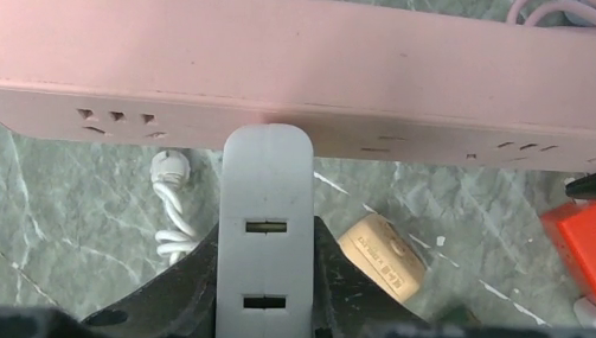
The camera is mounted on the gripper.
The depth at the surface at 468,244 is 14 inches.
From the lens, the surface at 292,115 is about 4 inches away.
Measured in 3D, the distance from the surface at 468,244 to the surface at 223,192 is 12 inches.
The camera is separated from the surface at 223,192 by 4 inches.
In this image, the depth of the surface at 366,110 is roughly 4 inches.
The camera sees the surface at 332,30 at a depth of 4 inches.
The actual distance between the surface at 290,10 and the surface at 292,115 is close to 1 inch.
